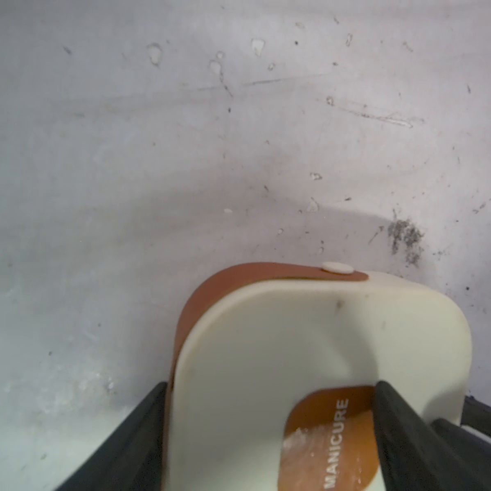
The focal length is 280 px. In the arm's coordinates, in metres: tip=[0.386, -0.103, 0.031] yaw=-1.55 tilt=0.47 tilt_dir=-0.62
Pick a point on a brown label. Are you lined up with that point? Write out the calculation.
Brown label: at (332, 442)
Going straight down, the gripper lands at: (276, 398)
Offset right in the picture ≈ 0.017 m
Offset up in the picture ≈ -0.012 m
Picture right, in the arm's axes = (cos(yaw), sin(yaw)) = (cos(-1.55), sin(-1.55)) = (0.021, -1.000)
Picture up, in the arm's axes = (-sin(yaw), cos(yaw)) = (1.000, 0.021)
Move = offset right × picture right + offset up × picture up = 0.017 × (0.021, -1.000) + (-0.012) × (1.000, 0.021) = (-0.012, -0.017) m
New position = tip + move = (0.386, -0.103) + (-0.012, -0.017) = (0.374, -0.120) m
Length of the move = √((-0.012)² + (-0.017)²) = 0.021 m
Lined up (within 0.02 m)? 0.021 ≥ 0.02, so no
